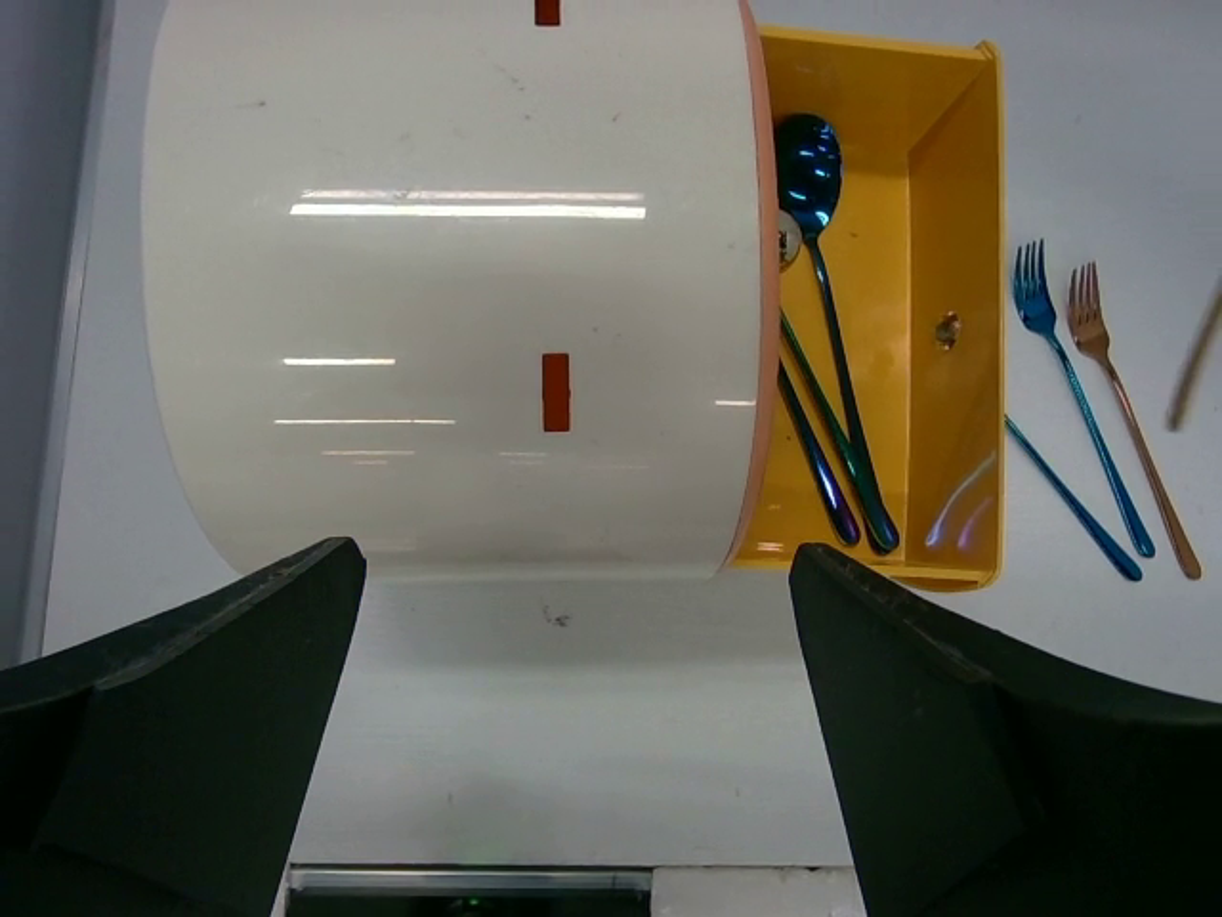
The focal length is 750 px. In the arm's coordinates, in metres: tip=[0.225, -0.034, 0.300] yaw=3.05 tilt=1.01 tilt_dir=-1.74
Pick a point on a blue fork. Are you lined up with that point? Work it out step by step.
Blue fork: pixel (1033, 300)
Going straight down, the gripper lands at: (555, 558)
Gap right in the picture: about 0.313 m
Gap up in the picture: about 0.164 m
Picture right, in the arm's axes = (cos(yaw), sin(yaw)) = (cos(3.05), sin(3.05)) = (-0.996, 0.091)
Picture up, in the arm's axes = (-sin(yaw), cos(yaw)) = (-0.091, -0.996)
Move = gap right * picture right + gap up * picture up = 0.313 * (-0.996, 0.091) + 0.164 * (-0.091, -0.996) = (-0.327, -0.135) m
Target = tip + move = (0.225, -0.034) + (-0.327, -0.135) = (-0.102, -0.169) m
Length of the move = sqrt((-0.327)^2 + (-0.135)^2) = 0.354 m
Lined up (within 0.02 m)? 0.354 >= 0.02, so no
